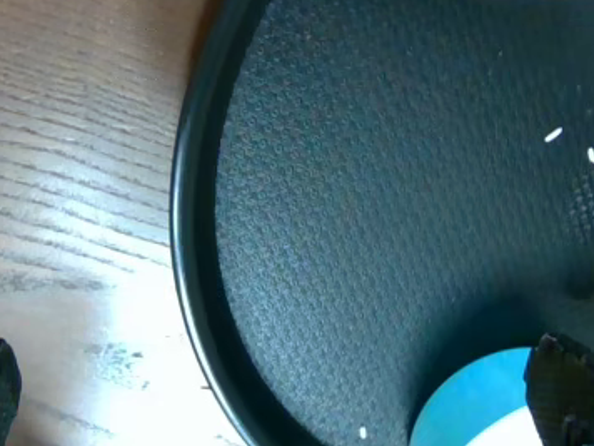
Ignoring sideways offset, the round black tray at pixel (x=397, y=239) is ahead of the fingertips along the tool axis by 4.8 in.
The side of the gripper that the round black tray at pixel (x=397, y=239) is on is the right.
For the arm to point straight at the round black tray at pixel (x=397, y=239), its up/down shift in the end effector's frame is 2.1 in down.
